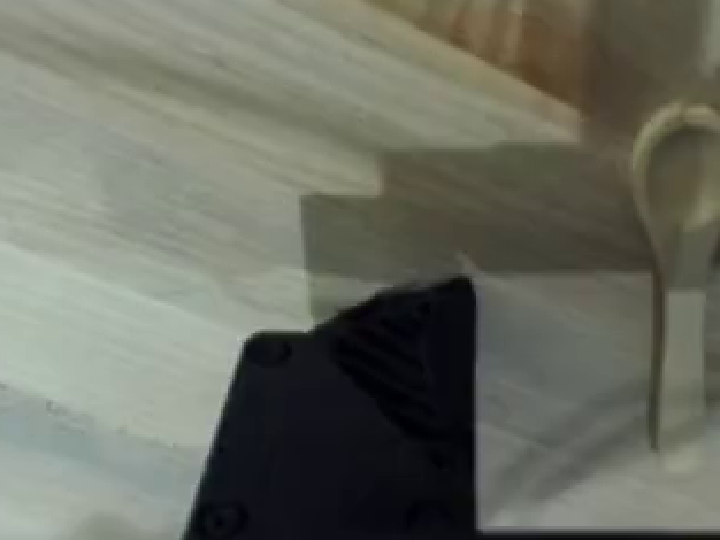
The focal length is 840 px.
1. Depth check: is the wooden counter located at (26, 173) in front of the spot at (633, 527) from the camera's point of view?
yes
2. Which one is more distant from the lens: the spot at (516, 421) or the spoon located at (679, 253)? Reply in plain English.
Between the spot at (516, 421) and the spoon located at (679, 253), the more distant from the lens is the spot at (516, 421).
3. Is the spot at (629, 444) or is the spot at (77, 90) the farther one from the camera? Reply in plain English.
Of the pair the spot at (629, 444) and the spot at (77, 90), the one farther out is the spot at (629, 444).
